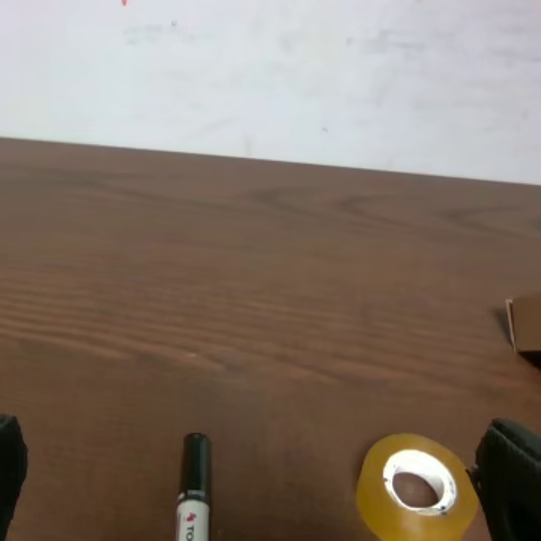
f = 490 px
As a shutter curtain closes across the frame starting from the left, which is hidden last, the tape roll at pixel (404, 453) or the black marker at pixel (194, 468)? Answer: the tape roll
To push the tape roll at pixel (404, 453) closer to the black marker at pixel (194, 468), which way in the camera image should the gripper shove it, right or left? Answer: left
